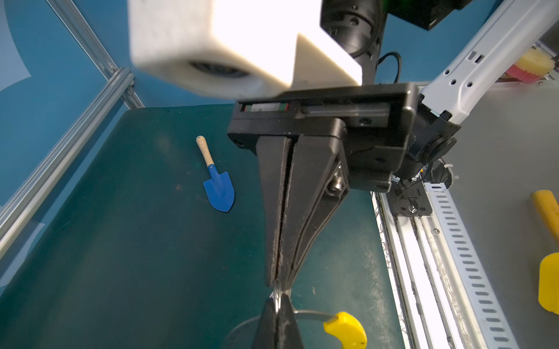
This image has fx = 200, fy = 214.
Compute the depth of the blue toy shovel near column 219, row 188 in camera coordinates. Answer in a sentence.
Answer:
From the viewpoint of this photo, the blue toy shovel near column 219, row 188 is 43.2 cm away.
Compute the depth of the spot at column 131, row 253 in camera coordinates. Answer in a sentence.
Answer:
From the viewpoint of this photo, the spot at column 131, row 253 is 38.7 cm away.
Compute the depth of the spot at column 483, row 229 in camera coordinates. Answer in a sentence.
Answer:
From the viewpoint of this photo, the spot at column 483, row 229 is 35.2 cm away.
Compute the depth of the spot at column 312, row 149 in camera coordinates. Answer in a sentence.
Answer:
From the viewpoint of this photo, the spot at column 312, row 149 is 10.3 cm away.
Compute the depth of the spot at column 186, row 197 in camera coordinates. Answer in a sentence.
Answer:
From the viewpoint of this photo, the spot at column 186, row 197 is 44.1 cm away.
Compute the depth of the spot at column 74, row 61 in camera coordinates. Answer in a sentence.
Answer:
From the viewpoint of this photo, the spot at column 74, row 61 is 49.8 cm away.
